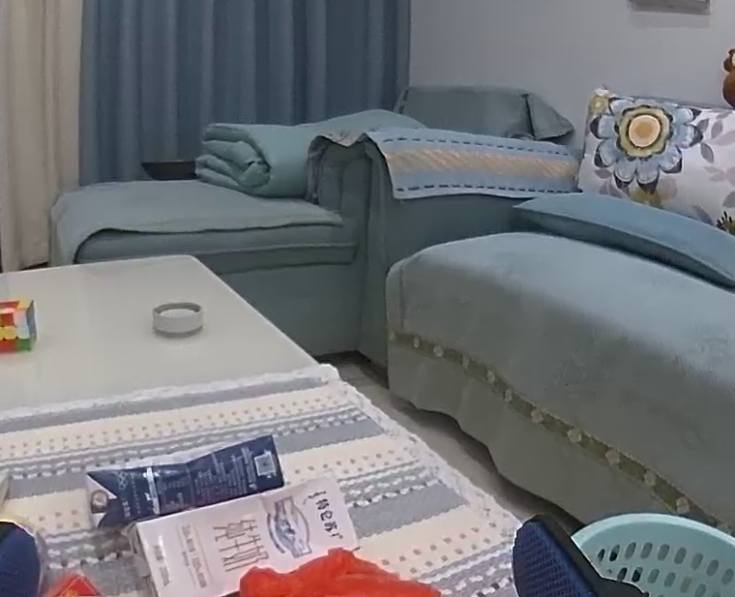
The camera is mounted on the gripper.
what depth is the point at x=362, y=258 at 1.56 metres
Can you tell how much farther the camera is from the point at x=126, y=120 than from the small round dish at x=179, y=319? 1.36 metres
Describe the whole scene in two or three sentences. This is a living room with a fabric-covered sofa along the wall and long curtains behind it. In front is a white table partly covered by a striped cloth, with two cartons, a crinkled red item, a puzzle cube and a small round object on it. A perforated plastic basket and the tips of a gripper show at the bottom of the view.
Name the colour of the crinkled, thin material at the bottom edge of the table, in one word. Red
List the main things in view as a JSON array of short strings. ["sofa", "curtains", "floral pillow", "blue cushion", "folded blanket", "table", "striped tablecloth", "puzzle cube", "round white object", "dark blue carton", "white carton", "red plastic bag or wrapper", "plastic basket", "gripper fingers"]
